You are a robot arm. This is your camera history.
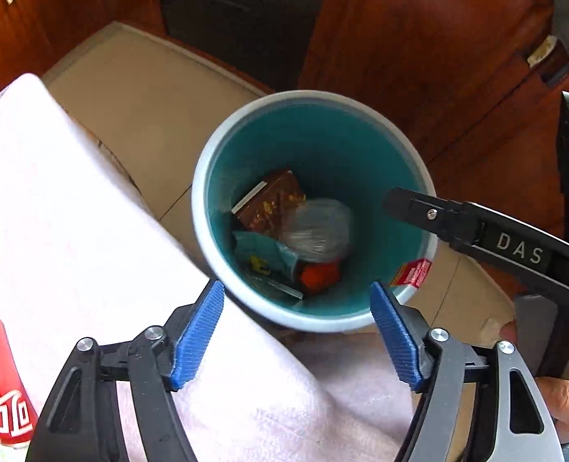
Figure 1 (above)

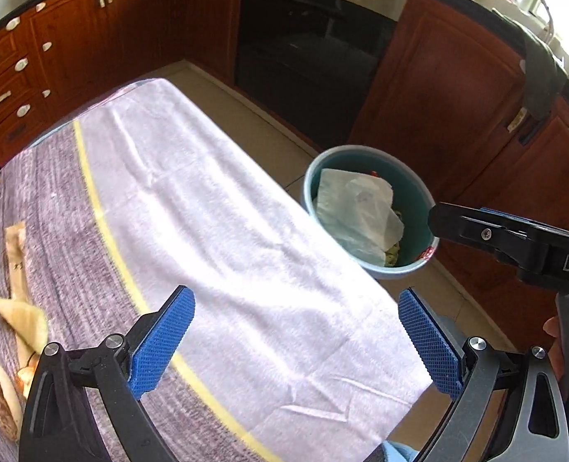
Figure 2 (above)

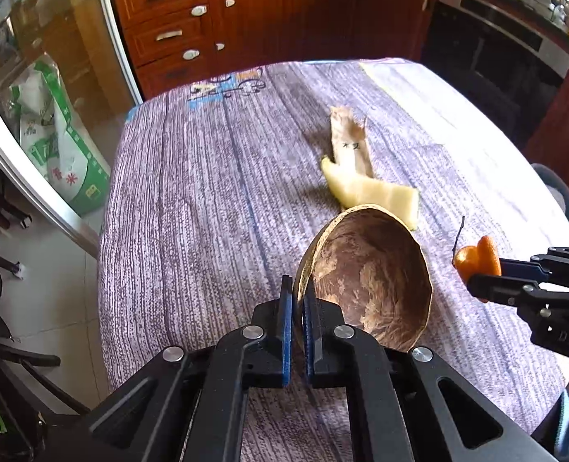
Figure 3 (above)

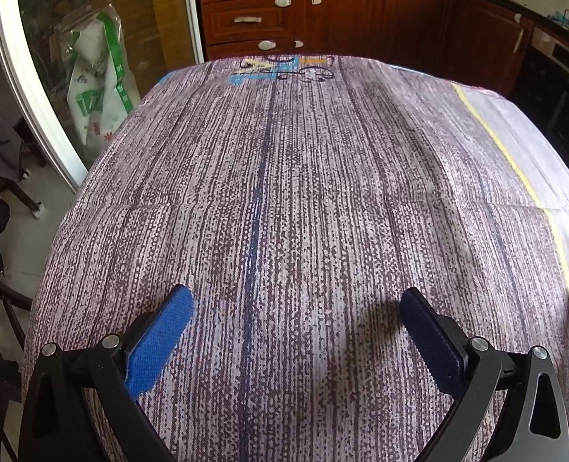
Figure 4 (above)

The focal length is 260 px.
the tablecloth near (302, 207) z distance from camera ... 5.7 inches.
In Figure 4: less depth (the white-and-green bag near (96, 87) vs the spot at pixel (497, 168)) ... The spot at pixel (497, 168).
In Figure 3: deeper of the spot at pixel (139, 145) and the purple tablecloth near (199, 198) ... The spot at pixel (139, 145).
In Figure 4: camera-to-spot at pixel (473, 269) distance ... 4.6 inches.
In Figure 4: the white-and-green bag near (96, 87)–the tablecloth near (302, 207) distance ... 37.2 inches.
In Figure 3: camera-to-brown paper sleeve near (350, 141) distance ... 9.8 inches.
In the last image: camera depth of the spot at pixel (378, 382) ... 3.6 inches.
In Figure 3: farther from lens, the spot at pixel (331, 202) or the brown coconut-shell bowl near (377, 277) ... The spot at pixel (331, 202).
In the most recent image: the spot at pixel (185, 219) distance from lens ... 5.6 inches.
